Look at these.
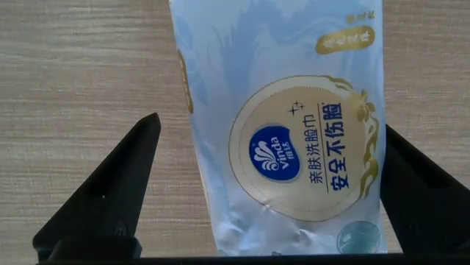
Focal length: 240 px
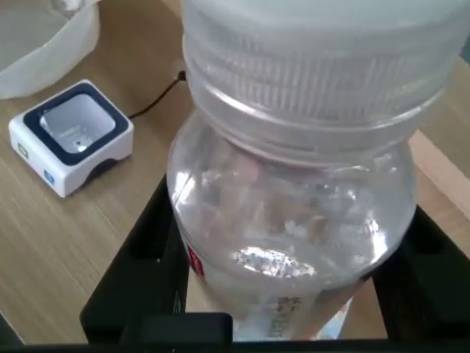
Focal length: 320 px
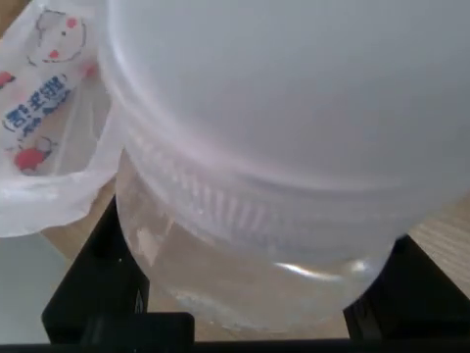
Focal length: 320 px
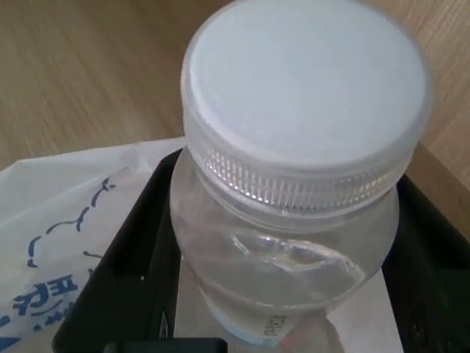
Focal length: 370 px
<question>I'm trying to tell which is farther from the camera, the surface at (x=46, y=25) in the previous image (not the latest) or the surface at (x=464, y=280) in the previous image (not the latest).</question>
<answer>the surface at (x=46, y=25) in the previous image (not the latest)</answer>
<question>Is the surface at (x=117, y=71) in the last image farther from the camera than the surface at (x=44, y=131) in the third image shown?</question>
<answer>no</answer>
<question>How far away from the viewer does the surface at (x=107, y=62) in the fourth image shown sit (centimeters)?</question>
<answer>32.4 cm</answer>
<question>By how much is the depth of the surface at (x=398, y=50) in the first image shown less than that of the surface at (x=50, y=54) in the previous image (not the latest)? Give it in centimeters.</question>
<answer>18.7 cm</answer>
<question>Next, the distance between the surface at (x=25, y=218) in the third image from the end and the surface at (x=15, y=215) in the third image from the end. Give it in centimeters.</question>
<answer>1.1 cm</answer>
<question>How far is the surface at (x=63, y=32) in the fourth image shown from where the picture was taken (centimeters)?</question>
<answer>34.2 cm</answer>
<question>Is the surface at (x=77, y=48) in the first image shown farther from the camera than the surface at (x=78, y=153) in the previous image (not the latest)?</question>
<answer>no</answer>
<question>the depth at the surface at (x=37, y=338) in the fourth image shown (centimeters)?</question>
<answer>20.5 cm</answer>
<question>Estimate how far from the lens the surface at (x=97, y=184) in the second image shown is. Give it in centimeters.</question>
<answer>41.7 cm</answer>
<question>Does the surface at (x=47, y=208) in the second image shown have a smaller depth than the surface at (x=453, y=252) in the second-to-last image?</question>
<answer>no</answer>
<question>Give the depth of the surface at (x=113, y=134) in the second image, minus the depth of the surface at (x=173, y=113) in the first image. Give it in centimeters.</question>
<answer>18.9 cm</answer>
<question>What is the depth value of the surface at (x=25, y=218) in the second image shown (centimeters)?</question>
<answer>37.4 cm</answer>
